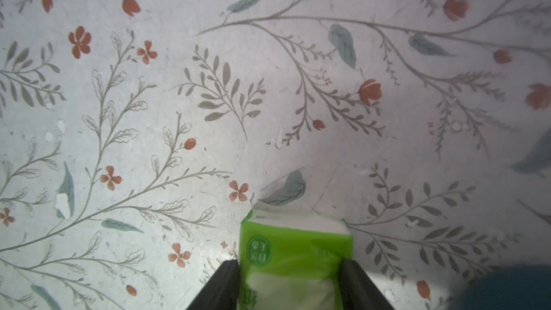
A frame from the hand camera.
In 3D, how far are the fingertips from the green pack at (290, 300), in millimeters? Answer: 10
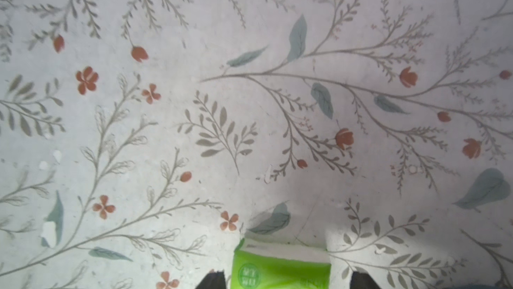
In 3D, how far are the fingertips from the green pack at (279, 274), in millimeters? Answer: 25
